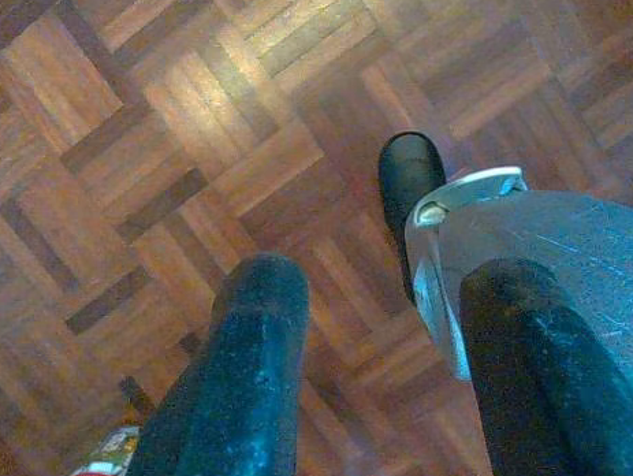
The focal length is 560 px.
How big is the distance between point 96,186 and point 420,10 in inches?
15.97

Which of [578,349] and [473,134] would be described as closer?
[578,349]

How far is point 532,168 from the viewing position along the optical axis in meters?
0.593

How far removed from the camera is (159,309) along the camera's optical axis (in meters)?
0.653

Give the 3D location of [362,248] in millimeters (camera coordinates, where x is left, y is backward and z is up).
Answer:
(-52, -621, -12)

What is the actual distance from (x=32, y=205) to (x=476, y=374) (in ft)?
2.154

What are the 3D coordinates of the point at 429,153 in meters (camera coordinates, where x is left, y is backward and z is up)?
(-0.121, -0.582, 0.089)

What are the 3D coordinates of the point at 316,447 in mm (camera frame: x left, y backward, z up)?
(1, -665, -259)

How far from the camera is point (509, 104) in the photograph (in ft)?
1.914

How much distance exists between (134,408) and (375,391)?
298mm

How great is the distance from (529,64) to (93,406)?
0.647 meters

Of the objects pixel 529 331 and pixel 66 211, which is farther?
pixel 66 211

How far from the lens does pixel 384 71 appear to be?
1.918ft

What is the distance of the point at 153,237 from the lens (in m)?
0.639

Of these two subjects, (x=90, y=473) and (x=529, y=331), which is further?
(x=90, y=473)

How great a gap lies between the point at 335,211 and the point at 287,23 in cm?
20.5

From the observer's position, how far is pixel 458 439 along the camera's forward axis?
0.650 metres

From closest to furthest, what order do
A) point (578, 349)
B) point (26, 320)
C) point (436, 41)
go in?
point (578, 349) < point (436, 41) < point (26, 320)

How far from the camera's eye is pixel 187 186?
0.624 metres

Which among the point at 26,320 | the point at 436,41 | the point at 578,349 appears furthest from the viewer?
the point at 26,320

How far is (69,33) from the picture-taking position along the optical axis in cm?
60.4

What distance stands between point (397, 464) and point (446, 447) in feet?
0.209

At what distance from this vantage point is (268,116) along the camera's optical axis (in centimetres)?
60.3
